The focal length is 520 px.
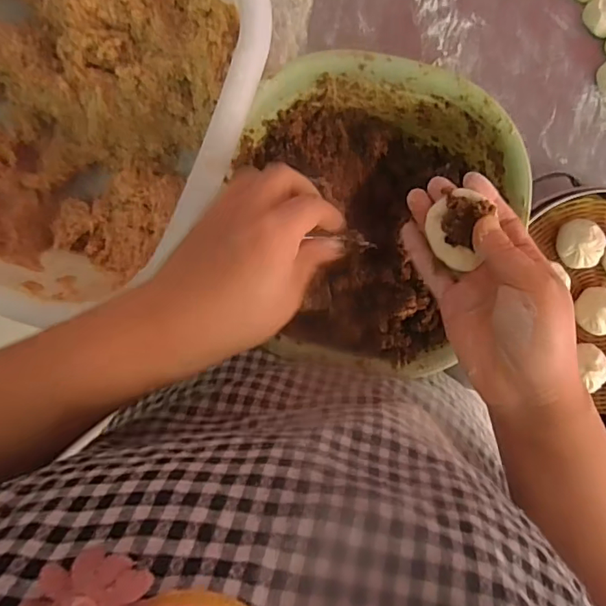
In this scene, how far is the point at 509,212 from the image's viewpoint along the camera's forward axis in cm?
32.7

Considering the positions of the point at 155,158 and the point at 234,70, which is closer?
the point at 234,70

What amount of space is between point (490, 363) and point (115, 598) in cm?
21.1

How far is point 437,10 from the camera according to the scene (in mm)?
440

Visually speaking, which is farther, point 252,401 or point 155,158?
point 155,158

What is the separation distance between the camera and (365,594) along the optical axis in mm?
199

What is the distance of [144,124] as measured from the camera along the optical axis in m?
0.440

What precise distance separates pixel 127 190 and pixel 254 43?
17.3cm

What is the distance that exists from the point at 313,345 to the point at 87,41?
11.35 inches

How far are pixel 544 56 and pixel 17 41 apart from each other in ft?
1.496

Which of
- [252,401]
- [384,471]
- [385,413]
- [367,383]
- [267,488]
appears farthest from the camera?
[367,383]

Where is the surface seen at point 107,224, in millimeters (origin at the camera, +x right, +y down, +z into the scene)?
(-161, -71, 465)

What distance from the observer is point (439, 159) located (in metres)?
0.439

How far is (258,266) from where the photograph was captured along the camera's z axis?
0.281 meters

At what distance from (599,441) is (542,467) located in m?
0.035

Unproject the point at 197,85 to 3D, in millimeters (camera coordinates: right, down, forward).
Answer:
(-81, -171, 400)

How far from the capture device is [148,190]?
1.468 feet

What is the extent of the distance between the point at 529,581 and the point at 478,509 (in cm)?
3.0

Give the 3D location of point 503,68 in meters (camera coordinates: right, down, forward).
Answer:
(0.188, -0.220, 0.438)

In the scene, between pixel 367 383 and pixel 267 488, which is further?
pixel 367 383

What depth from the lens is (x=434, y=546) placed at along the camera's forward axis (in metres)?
0.207

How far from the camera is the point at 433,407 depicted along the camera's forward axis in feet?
1.213

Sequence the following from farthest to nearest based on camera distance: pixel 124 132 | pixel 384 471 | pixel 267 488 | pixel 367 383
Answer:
pixel 124 132 → pixel 367 383 → pixel 384 471 → pixel 267 488
